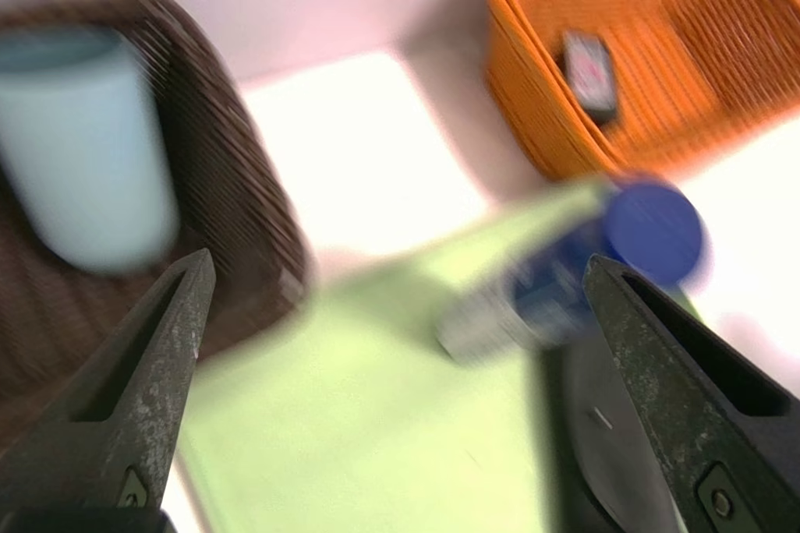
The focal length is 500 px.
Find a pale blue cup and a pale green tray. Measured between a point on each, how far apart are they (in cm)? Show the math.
Pale blue cup: pixel (52, 82), depth ≈ 22.4 cm
Pale green tray: pixel (361, 445), depth ≈ 31.4 cm
Gap in the image plane ≈ 23.7 cm
Depth gap = 31.4 - 22.4 = 9.0 cm
Distance = √(gap in the image plane² + depth gap²) = √(23.7² + 9.0²) = 25.4 cm
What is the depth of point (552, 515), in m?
0.326
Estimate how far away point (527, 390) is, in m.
0.351
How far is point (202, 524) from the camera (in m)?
0.283
